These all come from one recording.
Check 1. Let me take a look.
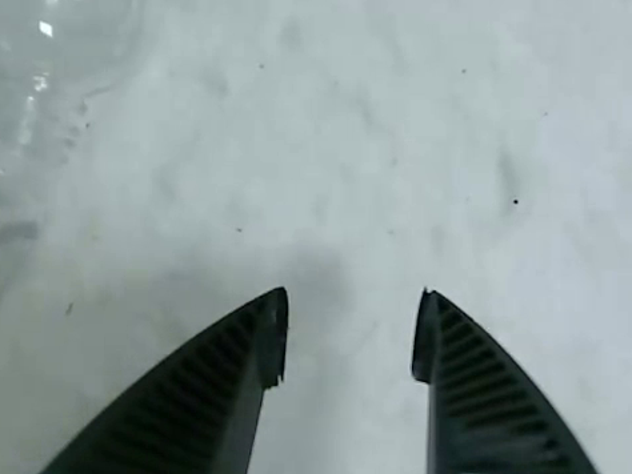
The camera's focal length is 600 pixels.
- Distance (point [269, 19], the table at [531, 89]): 71 mm
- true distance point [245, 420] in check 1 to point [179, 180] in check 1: 65 mm
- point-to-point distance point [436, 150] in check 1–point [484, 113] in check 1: 17 mm
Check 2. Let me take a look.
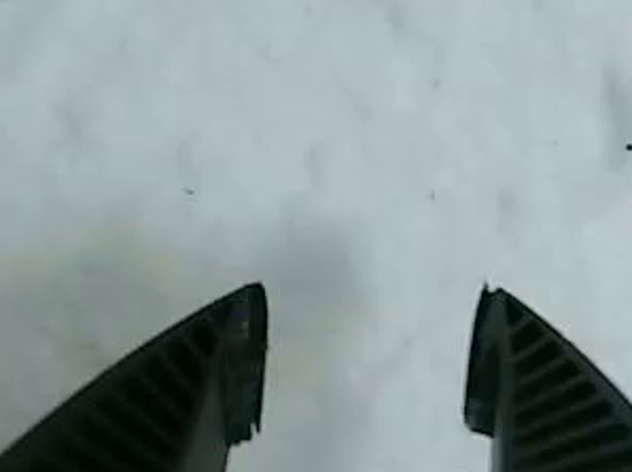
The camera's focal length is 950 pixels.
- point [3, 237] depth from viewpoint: 142 mm
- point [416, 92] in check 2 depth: 152 mm
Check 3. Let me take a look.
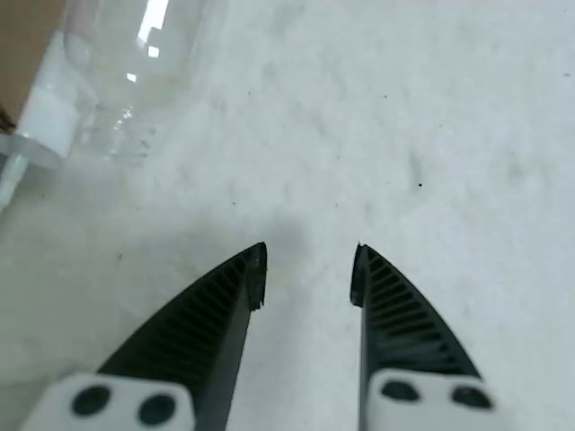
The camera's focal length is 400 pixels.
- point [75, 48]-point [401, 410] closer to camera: Point [401, 410]
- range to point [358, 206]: 152 mm
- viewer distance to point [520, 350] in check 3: 155 mm
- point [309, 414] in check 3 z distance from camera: 141 mm
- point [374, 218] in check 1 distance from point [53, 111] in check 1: 80 mm
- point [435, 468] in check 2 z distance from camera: 146 mm
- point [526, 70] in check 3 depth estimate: 169 mm
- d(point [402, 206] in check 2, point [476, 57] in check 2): 27 mm
